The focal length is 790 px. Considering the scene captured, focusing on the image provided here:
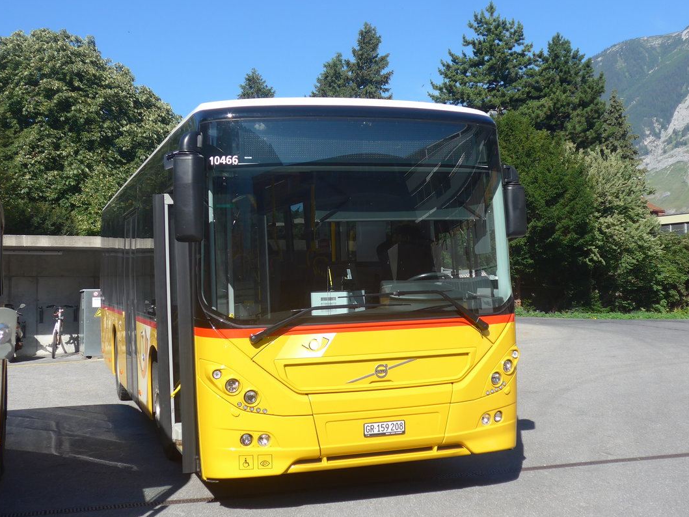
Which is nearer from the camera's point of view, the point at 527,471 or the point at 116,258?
the point at 527,471

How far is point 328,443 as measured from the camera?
18.4ft

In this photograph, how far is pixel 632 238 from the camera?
44.8 metres

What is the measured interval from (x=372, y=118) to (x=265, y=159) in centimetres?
93

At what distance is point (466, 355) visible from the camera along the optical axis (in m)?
5.98

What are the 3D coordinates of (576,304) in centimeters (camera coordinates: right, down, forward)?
(1402, 277, 4750)

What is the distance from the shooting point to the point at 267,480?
6.94 meters

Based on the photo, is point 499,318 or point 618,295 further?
point 618,295

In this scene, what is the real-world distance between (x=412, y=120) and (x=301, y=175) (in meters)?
1.03

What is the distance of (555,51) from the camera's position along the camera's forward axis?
58991 millimetres

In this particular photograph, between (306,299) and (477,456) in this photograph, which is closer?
(306,299)

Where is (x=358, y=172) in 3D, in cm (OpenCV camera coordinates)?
(10, -65, 597)

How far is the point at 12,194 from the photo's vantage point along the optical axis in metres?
35.0

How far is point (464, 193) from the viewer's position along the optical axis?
627 centimetres

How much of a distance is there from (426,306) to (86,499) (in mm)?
3160

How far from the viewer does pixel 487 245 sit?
247 inches

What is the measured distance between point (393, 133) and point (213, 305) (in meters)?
1.92

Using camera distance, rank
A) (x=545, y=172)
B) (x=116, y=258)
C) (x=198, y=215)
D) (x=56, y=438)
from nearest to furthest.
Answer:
(x=198, y=215), (x=56, y=438), (x=116, y=258), (x=545, y=172)

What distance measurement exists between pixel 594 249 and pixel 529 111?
44.6 ft

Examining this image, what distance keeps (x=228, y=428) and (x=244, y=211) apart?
1.54 m

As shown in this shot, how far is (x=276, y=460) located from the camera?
553 cm

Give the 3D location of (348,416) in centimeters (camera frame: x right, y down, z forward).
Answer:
(3, 113, 563)

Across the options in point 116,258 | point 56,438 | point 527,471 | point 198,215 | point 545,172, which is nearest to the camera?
point 198,215
